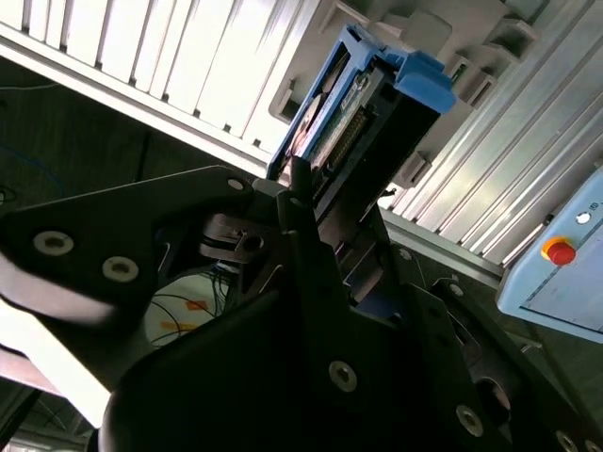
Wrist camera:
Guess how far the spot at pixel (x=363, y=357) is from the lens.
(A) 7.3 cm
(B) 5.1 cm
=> (A)
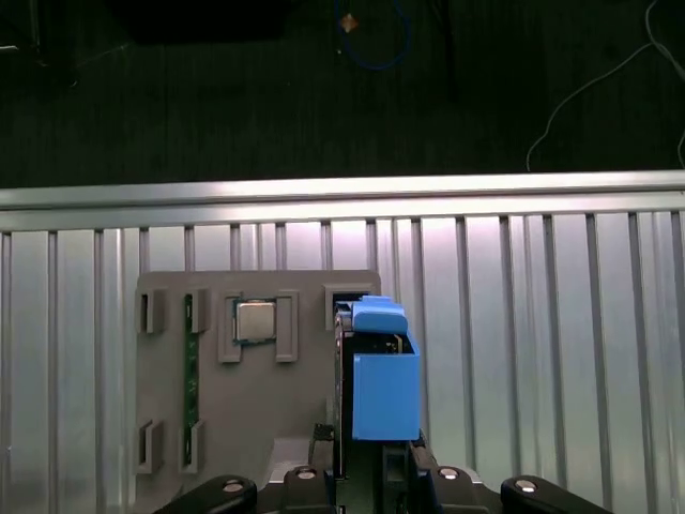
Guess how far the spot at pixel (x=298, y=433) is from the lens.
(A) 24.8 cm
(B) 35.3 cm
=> (B)
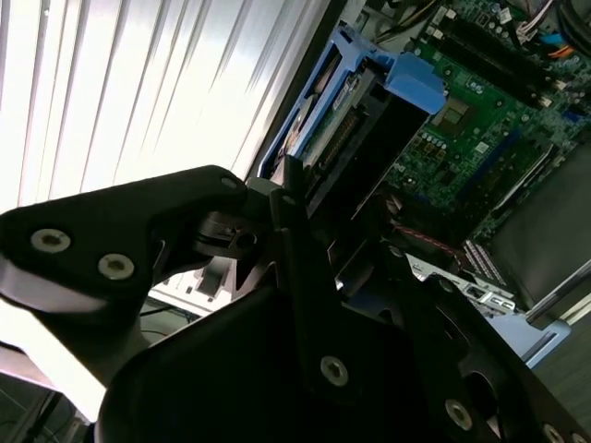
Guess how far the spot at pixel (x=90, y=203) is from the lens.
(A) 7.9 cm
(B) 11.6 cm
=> (A)
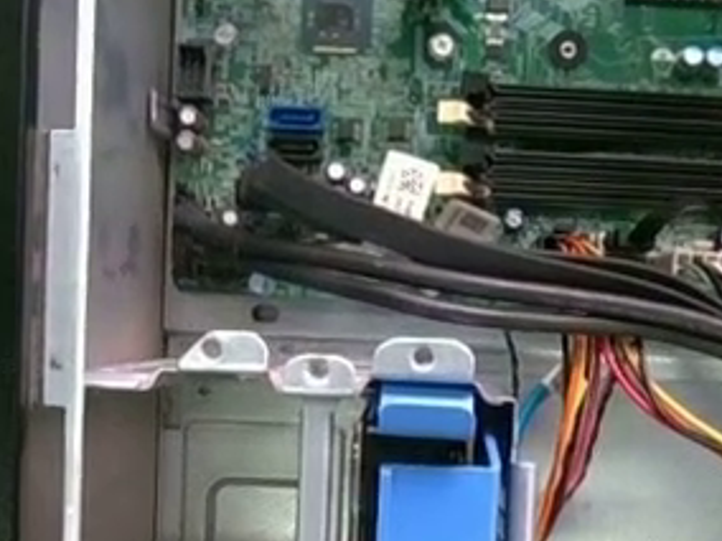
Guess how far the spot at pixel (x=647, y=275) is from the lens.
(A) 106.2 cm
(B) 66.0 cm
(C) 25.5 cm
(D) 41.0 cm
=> (C)
